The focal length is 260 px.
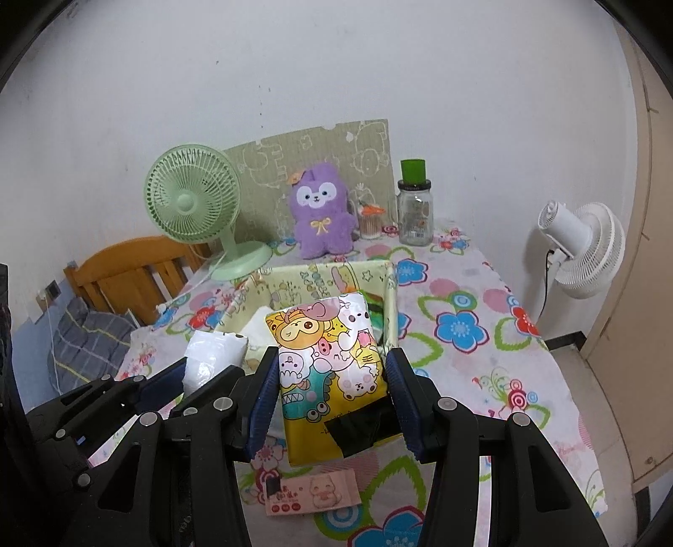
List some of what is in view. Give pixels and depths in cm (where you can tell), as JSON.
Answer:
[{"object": "yellow cartoon-printed pack", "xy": [328, 354], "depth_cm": 10.9}, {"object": "white fan", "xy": [585, 248]}, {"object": "pink tissue pack", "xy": [313, 492], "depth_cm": 18.3}]

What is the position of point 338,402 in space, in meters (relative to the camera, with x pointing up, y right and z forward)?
(-0.047, 0.002, 0.099)

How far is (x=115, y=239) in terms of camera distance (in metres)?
0.698

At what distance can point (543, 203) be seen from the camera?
56.5 centimetres

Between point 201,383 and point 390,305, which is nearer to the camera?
point 201,383

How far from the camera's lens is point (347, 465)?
21.2 centimetres

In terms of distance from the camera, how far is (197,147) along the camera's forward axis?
37.5cm

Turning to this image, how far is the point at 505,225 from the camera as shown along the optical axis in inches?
24.66

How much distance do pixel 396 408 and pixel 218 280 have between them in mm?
567

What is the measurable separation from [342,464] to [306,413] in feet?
0.559

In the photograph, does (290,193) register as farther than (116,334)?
No

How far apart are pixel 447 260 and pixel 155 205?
0.601m

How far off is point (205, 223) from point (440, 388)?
483 millimetres

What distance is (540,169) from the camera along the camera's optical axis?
0.511 meters

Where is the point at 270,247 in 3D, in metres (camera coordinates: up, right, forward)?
(0.109, -0.171, 0.671)

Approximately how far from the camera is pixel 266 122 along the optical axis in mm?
521

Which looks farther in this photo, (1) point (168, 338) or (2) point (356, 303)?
(1) point (168, 338)

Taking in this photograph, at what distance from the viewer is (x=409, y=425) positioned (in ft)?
0.245
